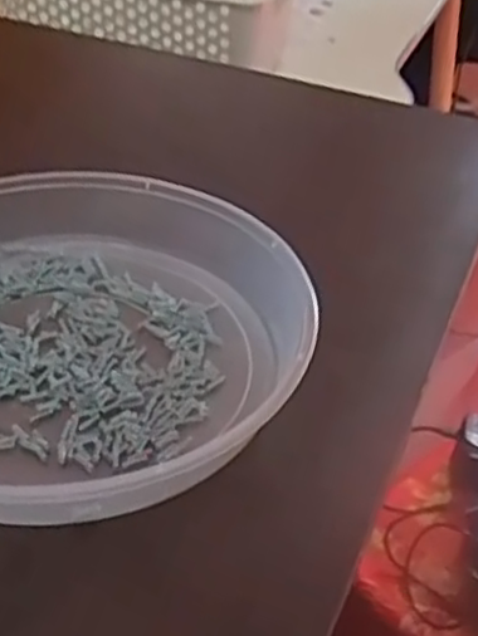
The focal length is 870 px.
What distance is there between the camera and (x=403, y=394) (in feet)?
1.353

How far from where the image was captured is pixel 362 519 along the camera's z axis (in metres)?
0.362

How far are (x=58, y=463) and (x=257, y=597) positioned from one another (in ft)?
0.347

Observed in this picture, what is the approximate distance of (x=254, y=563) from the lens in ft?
1.102

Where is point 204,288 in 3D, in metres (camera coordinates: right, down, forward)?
(-0.019, -0.016, 0.474)

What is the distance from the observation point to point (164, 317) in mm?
447

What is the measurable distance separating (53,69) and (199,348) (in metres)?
0.367

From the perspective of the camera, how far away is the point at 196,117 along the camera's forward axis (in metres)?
0.653

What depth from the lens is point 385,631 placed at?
2.197 feet

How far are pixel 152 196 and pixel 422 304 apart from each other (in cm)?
16.0

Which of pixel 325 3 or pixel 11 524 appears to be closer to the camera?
pixel 11 524

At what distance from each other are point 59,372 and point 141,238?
0.124m

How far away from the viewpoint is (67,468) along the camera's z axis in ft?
1.205

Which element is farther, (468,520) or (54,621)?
(468,520)

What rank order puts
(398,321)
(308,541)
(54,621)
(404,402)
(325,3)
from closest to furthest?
1. (54,621)
2. (308,541)
3. (404,402)
4. (398,321)
5. (325,3)

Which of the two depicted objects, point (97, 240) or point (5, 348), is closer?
point (5, 348)

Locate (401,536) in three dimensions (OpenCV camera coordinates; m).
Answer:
(0.141, 0.188, 0.739)

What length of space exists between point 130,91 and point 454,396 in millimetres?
1102

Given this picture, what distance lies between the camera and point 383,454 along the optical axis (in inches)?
15.20

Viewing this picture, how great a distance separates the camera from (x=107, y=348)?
42.6 centimetres

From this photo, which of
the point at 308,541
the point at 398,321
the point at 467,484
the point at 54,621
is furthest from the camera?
the point at 467,484

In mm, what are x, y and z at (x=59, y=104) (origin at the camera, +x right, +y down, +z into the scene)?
(-142, -168, 699)

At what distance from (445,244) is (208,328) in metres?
0.168
